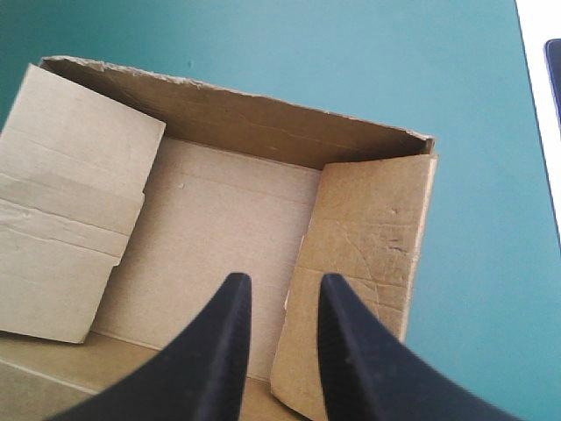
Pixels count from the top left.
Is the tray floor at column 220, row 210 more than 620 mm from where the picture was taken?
No
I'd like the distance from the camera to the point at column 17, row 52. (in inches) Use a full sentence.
The point at column 17, row 52 appears at a camera distance of 17.1 in.
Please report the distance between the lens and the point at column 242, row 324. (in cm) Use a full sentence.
In this image, the depth of the point at column 242, row 324 is roughly 10.0 cm.
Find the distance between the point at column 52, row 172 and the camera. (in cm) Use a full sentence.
The point at column 52, row 172 is at a depth of 27.5 cm.
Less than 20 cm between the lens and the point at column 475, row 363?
No
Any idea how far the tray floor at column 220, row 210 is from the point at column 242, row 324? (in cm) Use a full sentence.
A straight line from the tray floor at column 220, row 210 to the point at column 242, row 324 would be 28.6 cm long.
